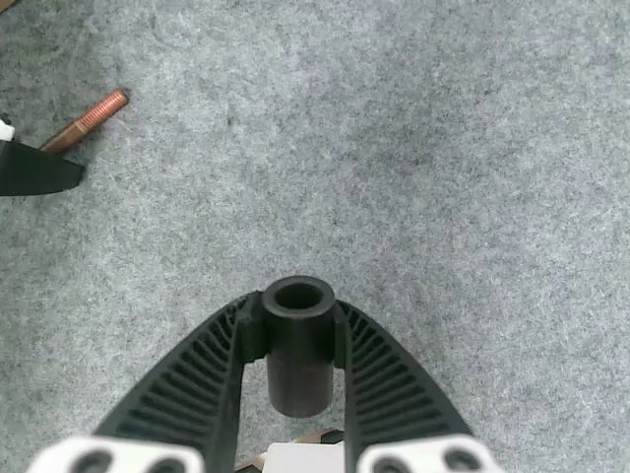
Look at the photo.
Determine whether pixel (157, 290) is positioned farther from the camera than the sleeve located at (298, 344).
Yes.
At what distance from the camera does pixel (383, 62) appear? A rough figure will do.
25 centimetres.
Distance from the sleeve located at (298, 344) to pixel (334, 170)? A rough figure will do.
15 centimetres.
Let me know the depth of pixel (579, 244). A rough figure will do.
25 centimetres.
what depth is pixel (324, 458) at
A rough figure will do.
21 centimetres.
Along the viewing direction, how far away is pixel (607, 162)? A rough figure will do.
25 centimetres.
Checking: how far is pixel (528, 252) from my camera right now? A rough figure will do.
25 centimetres.
